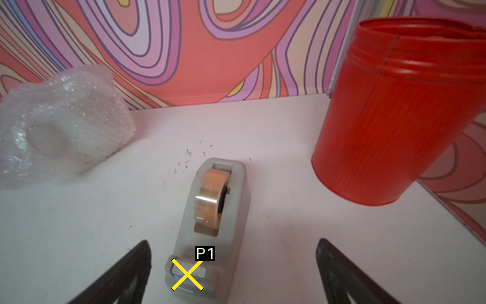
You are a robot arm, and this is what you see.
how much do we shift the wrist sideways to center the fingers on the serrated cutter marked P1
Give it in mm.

Left 36 millimeters

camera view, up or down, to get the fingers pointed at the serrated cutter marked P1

Down

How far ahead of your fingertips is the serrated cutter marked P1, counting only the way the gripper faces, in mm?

Roughly 11 millimeters

